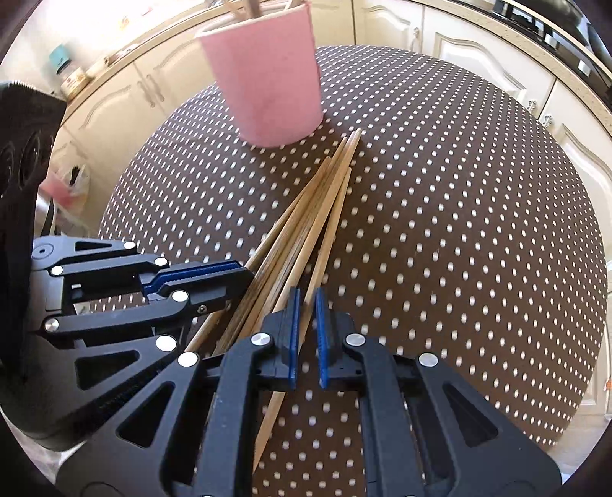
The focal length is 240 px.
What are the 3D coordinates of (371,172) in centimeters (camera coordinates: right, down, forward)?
(4.5, -4.4, 15.4)

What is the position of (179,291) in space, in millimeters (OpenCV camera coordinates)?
(-55, 24, 88)

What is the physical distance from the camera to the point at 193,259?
145 millimetres

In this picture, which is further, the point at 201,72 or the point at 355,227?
the point at 201,72

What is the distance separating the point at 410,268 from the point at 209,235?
13.0 cm

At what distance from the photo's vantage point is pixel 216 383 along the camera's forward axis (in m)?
0.061

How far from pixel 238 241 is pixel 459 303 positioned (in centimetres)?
14.0

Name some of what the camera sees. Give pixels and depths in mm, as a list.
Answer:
- cup (267, 77): 119 mm

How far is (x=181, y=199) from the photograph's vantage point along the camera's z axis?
0.172m

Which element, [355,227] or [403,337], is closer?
[403,337]

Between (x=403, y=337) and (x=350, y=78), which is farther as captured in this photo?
(x=350, y=78)

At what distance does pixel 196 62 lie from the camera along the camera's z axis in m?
0.605

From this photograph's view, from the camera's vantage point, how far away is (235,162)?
0.179 m

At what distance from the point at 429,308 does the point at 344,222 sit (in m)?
0.071

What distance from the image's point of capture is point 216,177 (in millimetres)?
174

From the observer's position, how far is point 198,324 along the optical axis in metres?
0.121

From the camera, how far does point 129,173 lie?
0.208m

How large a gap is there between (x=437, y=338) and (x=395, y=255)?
0.177 feet
